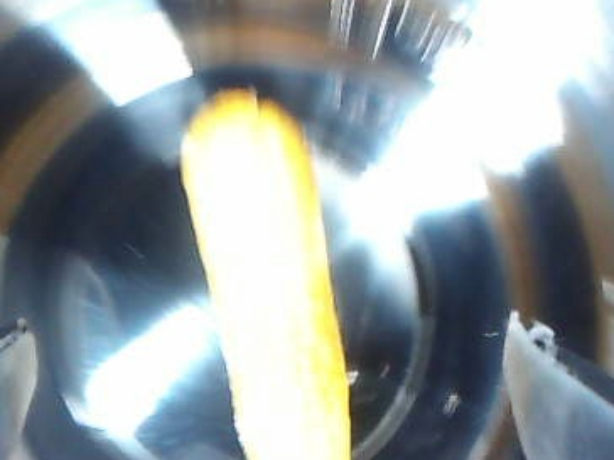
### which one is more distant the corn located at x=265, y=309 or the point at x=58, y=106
the point at x=58, y=106

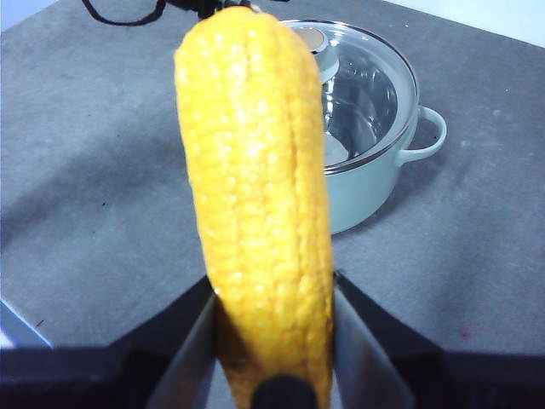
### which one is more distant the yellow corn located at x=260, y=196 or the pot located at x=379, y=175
the pot

